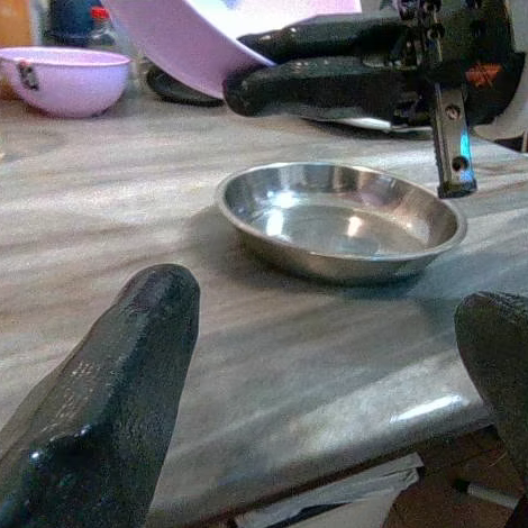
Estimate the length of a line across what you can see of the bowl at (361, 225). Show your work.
Actual size ≈ 13.9 cm
Opposite edges: (221, 210), (463, 237)
Size in the image = √((463 − 221)² + (237 − 210)²) = 244 px
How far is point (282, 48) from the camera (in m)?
0.19
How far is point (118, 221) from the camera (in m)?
0.30
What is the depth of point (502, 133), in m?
0.20
